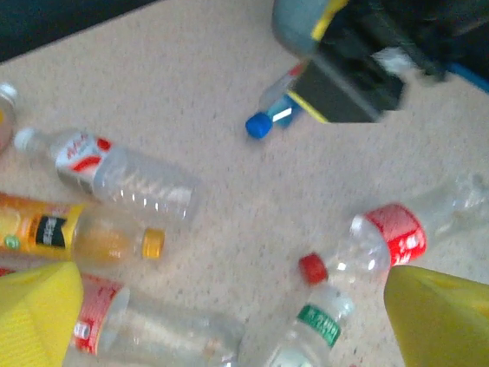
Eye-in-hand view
Suppose I flip the picture like a mirror. Where does the red-capped bottle at <400, 232> land relative to the orange bottle at <46, 232>: right or left?
A. right
B. left

B. left

If I want a cropped picture showing the orange bottle at <46, 232> without the green-labelled bottle at <314, 328>, should I cut from the left or right side?
A. right
B. left

A. right

If the arm must stay on the far side of the red-capped bottle at <400, 232> from the green-labelled bottle at <314, 328>, which side of the red-capped bottle at <400, 232> should it be on, left or right?
A. left
B. right

B. right

Reading the picture downward from its upper edge, which comes last, the red-capped bottle at <400, 232> or the green-labelled bottle at <314, 328>?
A. the red-capped bottle
B. the green-labelled bottle

B. the green-labelled bottle

